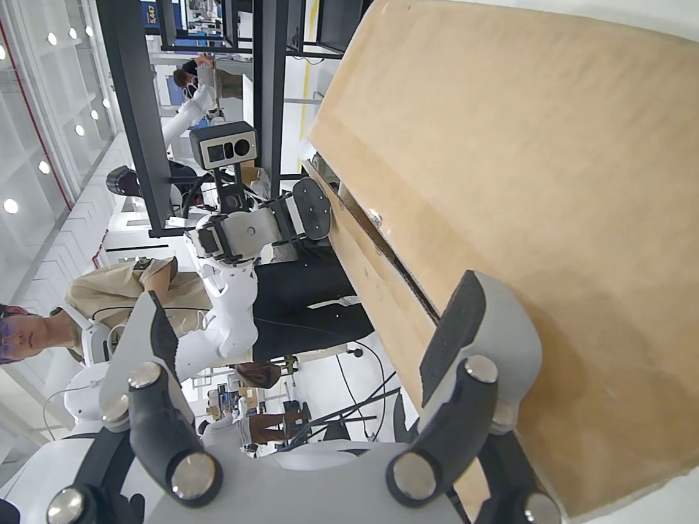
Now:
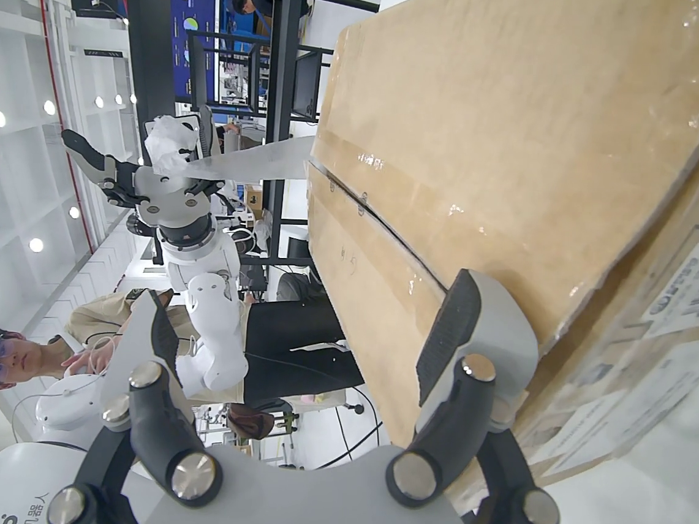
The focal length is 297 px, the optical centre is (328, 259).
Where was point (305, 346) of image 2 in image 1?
[310, 305]
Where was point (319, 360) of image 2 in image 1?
[324, 317]
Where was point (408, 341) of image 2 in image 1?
hidden
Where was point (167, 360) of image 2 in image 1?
on the gripper
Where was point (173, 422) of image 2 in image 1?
on the gripper
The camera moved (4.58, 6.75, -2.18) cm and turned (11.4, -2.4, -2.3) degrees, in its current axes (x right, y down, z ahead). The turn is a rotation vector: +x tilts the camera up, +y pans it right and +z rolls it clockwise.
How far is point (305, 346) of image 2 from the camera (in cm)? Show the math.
Match in image 1: (310, 305)
Lens distortion: small
Without the rotation = (310, 305) rotated by (-11.4, 2.4, 2.3) degrees = (319, 368)
Shift in y = 368 - 346 = 22 px
Pixels from centre = 368 - 259 = 109 px
Depth = (focal length * move down - pixels from centre * move ahead) / shift = (297 * 6.75 - 109 * (-2.18)) / 22 = (2004.75 - (-237.62)) / 22 = 2242.37 / 22 = 101.9 cm
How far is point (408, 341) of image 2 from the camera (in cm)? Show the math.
Match in image 1: hidden, so can't triangulate
Estimated depth ~ 15.4 cm
